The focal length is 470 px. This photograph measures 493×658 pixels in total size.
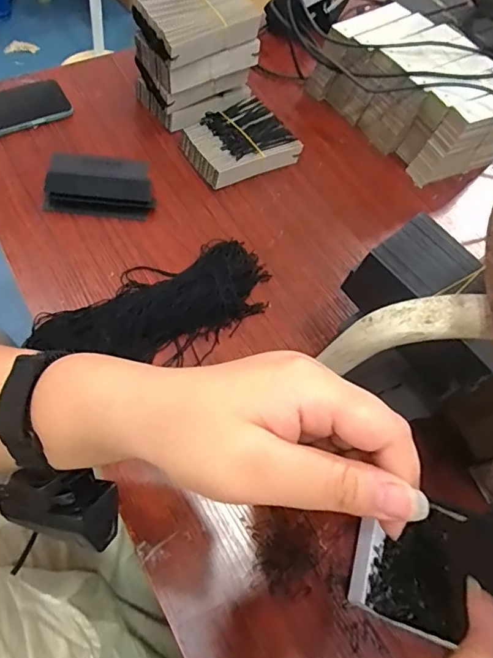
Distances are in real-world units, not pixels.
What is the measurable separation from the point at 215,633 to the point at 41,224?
438 millimetres

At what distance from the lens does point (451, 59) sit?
2.002ft

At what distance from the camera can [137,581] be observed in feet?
1.784

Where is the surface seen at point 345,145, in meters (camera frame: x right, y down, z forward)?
(0.137, -0.266, 0.670)

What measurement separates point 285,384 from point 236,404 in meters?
0.021

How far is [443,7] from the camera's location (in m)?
0.726

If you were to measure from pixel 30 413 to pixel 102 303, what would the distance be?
0.259m

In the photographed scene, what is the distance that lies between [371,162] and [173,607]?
577mm

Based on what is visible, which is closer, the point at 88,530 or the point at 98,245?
the point at 88,530

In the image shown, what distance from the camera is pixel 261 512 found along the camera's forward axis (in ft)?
1.420

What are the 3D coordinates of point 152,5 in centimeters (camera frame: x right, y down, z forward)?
(-11.0, -38.1, 50.0)

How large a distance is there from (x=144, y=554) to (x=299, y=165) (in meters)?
0.490

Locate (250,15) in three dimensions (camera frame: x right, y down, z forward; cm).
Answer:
(0.4, -37.4, 52.4)

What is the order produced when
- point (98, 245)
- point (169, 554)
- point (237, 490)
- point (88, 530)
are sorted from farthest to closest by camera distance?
1. point (98, 245)
2. point (169, 554)
3. point (88, 530)
4. point (237, 490)

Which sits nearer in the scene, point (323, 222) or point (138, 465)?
point (138, 465)

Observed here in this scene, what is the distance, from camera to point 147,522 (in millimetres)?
411

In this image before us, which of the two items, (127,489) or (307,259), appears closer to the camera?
(127,489)

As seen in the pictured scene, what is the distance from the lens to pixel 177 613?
0.391m

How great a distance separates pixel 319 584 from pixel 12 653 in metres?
0.260

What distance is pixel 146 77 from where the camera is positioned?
1.914 feet

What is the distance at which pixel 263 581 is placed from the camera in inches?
16.27

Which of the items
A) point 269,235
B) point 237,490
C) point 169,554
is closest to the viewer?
point 237,490

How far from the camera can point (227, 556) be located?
16.36 inches
